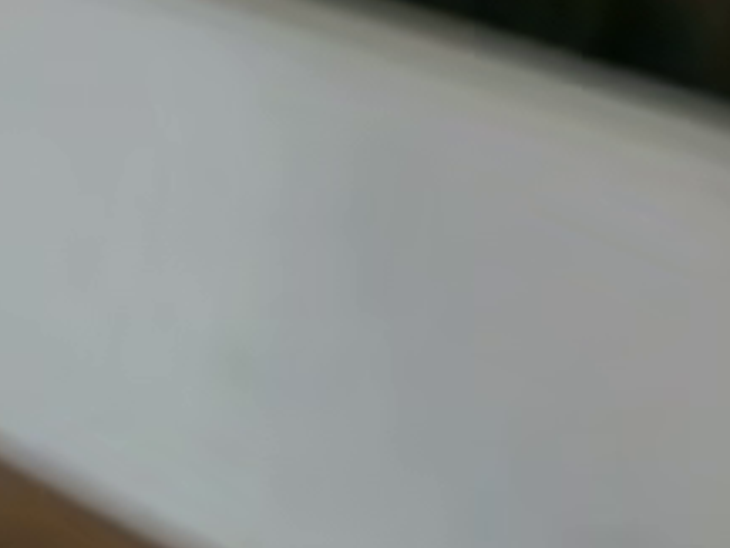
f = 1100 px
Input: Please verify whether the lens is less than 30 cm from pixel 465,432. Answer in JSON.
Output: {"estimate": false}
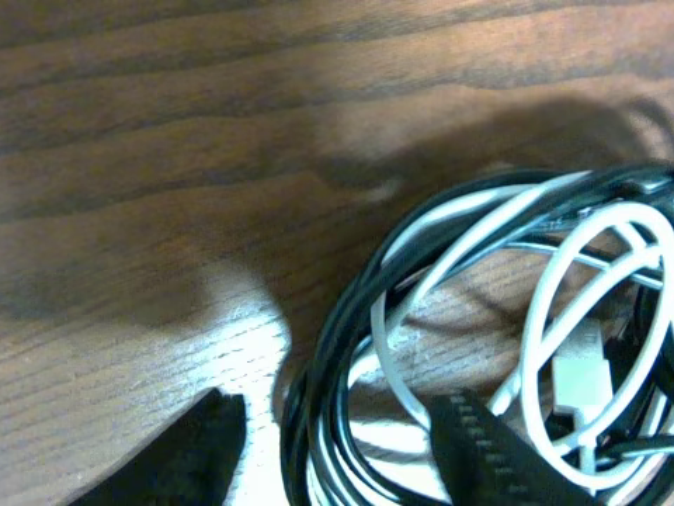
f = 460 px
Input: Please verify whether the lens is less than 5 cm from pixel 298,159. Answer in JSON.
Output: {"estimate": false}
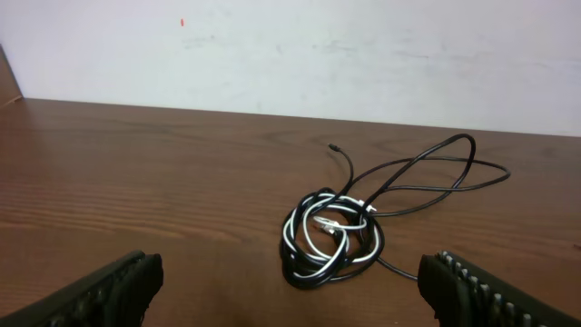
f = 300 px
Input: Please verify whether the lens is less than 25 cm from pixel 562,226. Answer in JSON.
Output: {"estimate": false}
